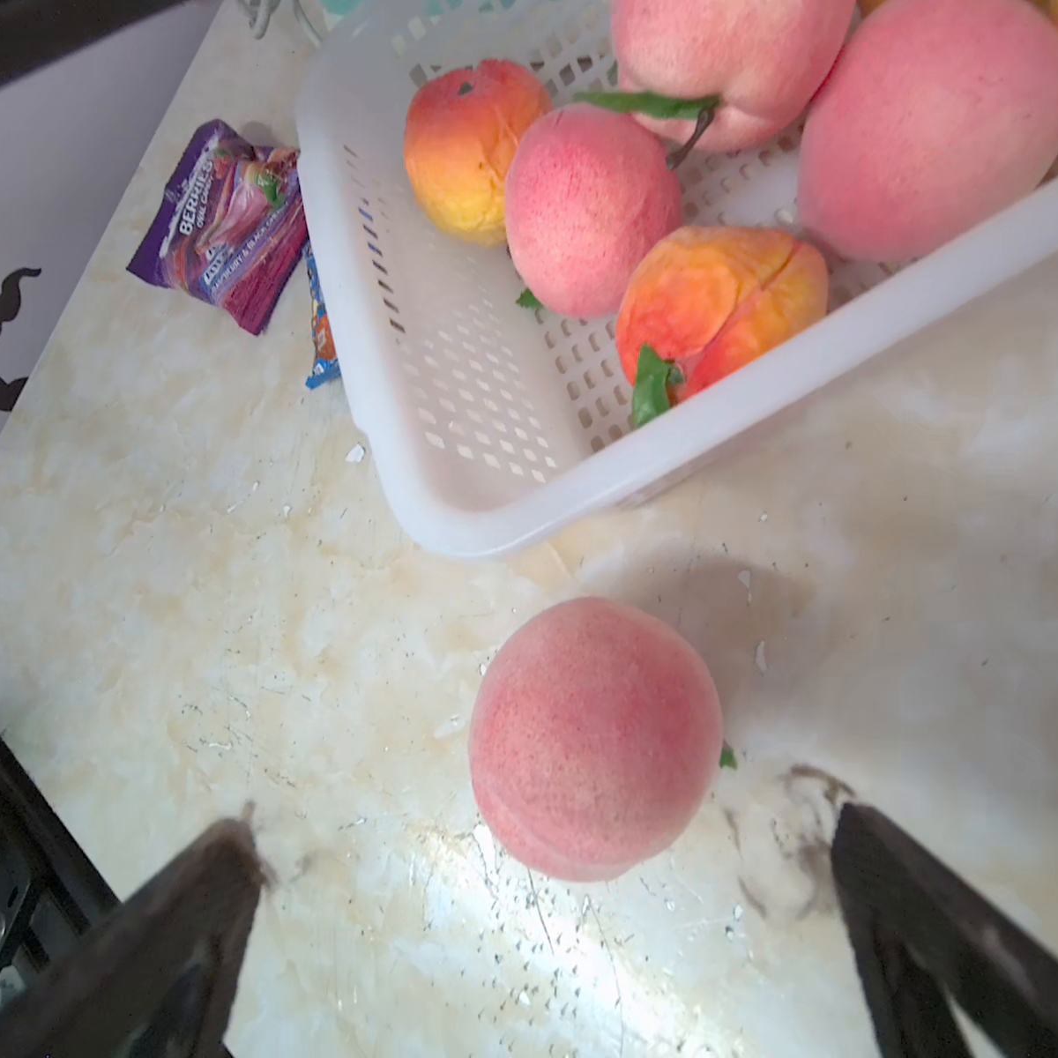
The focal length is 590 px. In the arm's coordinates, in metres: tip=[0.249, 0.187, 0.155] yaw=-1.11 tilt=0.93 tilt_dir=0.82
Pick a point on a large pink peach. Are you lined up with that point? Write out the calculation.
Large pink peach: pixel (594, 729)
Going straight down, the gripper lands at: (674, 816)
Gap right in the image ≈ -0.015 m
Gap up in the image ≈ 0.021 m
Image right, in the arm's axes = (cos(yaw), sin(yaw)) = (cos(-1.11), sin(-1.11)) = (0.445, -0.896)
Image up, in the arm's axes = (-sin(yaw), cos(yaw)) = (0.896, 0.445)
Move = gap right × image right + gap up × image up = -0.015 × (0.445, -0.896) + 0.021 × (0.896, 0.445) = (0.012, 0.023) m
Target = tip + move = (0.249, 0.187) + (0.012, 0.023) = (0.261, 0.210) m
Length of the move = √(0.012² + 0.023²) = 0.026 m
Lined up (within 0.02 m)? 0.026 ≥ 0.02, so no
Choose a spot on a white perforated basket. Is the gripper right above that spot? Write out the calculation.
White perforated basket: pixel (488, 398)
Going straight down, the gripper lands at: (674, 816)
Gap right in the image ≈ -0.068 m
Gap up in the image ≈ 0.146 m
Image right, in the arm's axes = (cos(yaw), sin(yaw)) = (cos(-1.11), sin(-1.11)) = (0.445, -0.896)
Image up, in the arm's axes = (-sin(yaw), cos(yaw)) = (0.896, 0.445)
Move = gap right × image right + gap up × image up = -0.068 × (0.445, -0.896) + 0.146 × (0.896, 0.445) = (0.101, 0.126) m
Target = tip + move = (0.249, 0.187) + (0.101, 0.126) = (0.350, 0.313) m
Length of the move = √(0.101² + 0.126²) = 0.161 m
Lined up (within 0.02 m)? 0.161 ≥ 0.02, so no
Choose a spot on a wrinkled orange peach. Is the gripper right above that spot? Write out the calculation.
Wrinkled orange peach: pixel (477, 108)
Going straight down, the gripper lands at: (674, 816)
Gap right in the image ≈ -0.058 m
Gap up in the image ≈ 0.259 m
Image right, in the arm's axes = (cos(yaw), sin(yaw)) = (cos(-1.11), sin(-1.11)) = (0.445, -0.896)
Image up, in the arm's axes = (-sin(yaw), cos(yaw)) = (0.896, 0.445)
Move = gap right × image right + gap up × image up = -0.058 × (0.445, -0.896) + 0.259 × (0.896, 0.445) = (0.206, 0.167) m
Target = tip + move = (0.249, 0.187) + (0.206, 0.167) = (0.455, 0.354) m
Length of the move = √(0.206² + 0.167²) = 0.265 m
Lined up (within 0.02 m)? 0.265 ≥ 0.02, so no
